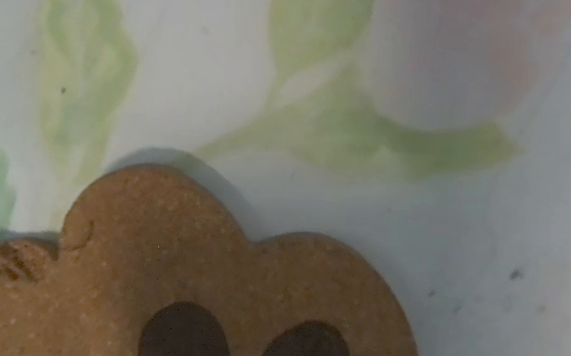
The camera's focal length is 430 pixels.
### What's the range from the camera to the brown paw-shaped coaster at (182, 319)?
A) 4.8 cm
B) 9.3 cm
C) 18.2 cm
B

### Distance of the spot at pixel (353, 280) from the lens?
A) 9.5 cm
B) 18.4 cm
A

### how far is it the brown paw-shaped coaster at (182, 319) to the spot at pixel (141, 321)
0.9 cm.

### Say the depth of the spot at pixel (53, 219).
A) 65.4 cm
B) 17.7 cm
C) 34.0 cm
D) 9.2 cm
D

